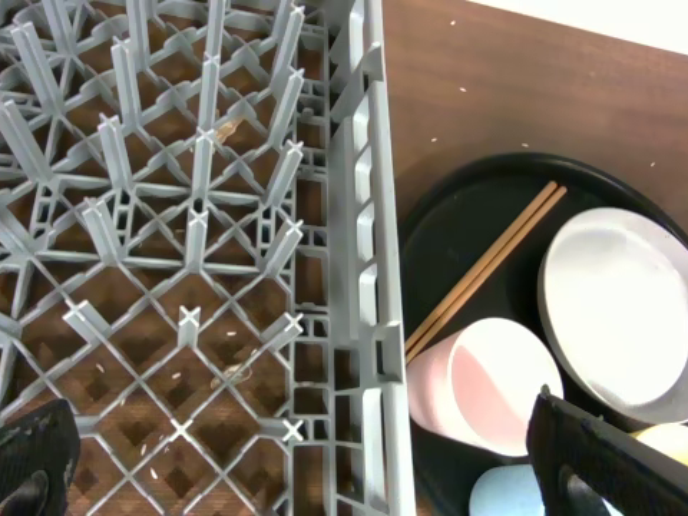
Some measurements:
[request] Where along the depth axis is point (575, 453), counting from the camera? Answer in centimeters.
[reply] 8.3 centimeters.
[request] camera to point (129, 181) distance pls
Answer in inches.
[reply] 12.1 inches.
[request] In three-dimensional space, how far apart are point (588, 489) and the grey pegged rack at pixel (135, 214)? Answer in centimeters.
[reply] 30.6 centimeters.
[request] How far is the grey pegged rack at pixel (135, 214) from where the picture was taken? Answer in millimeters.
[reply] 315 millimeters.
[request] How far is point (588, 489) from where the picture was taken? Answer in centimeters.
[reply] 8.6 centimeters.
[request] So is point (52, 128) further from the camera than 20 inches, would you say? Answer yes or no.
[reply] No.
